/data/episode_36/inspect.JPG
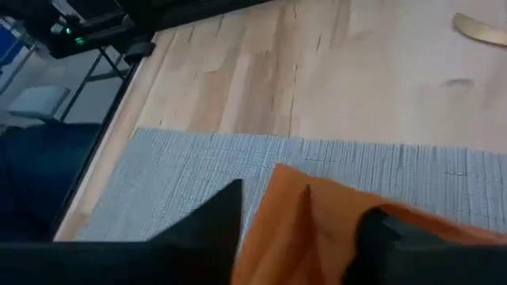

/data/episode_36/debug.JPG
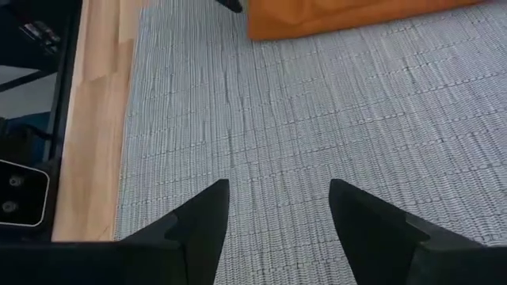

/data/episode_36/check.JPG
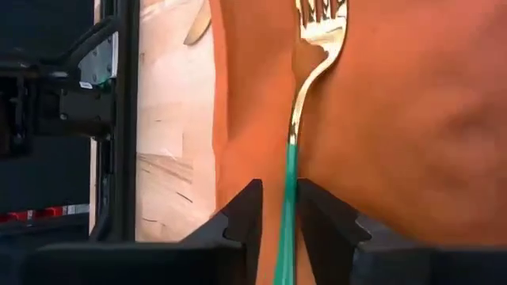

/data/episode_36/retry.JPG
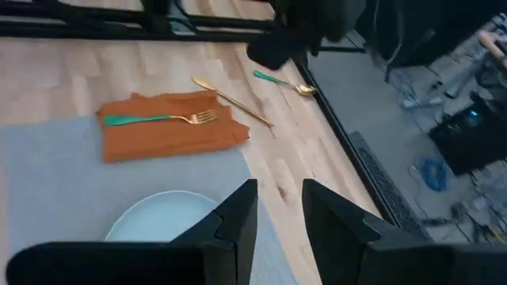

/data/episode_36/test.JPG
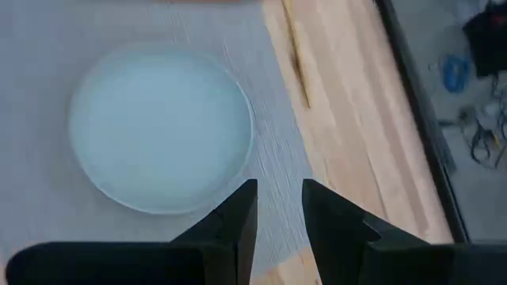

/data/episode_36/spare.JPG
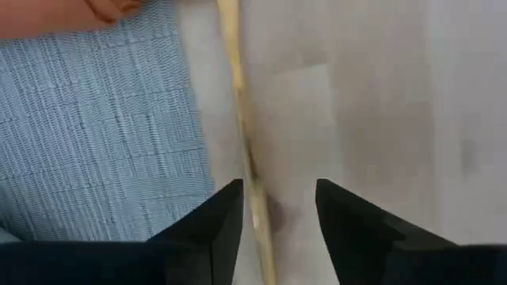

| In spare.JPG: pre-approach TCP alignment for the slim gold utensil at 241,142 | left 1.7 centimetres, up 1.2 centimetres |
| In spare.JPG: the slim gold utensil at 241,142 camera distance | 12.7 centimetres |
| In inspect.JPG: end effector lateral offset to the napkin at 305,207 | right 2.5 centimetres |
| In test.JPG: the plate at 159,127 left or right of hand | left |
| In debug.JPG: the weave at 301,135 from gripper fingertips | 7.3 centimetres |
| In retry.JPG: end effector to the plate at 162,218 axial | 24.0 centimetres |
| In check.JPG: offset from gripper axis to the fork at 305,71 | right 1.2 centimetres, up 4.6 centimetres |
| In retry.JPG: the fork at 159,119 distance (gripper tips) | 40.1 centimetres |
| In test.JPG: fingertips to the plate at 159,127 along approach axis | 19.5 centimetres |
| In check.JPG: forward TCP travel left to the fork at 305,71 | 2.4 centimetres |
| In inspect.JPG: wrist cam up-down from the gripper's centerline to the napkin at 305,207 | down 5.1 centimetres |
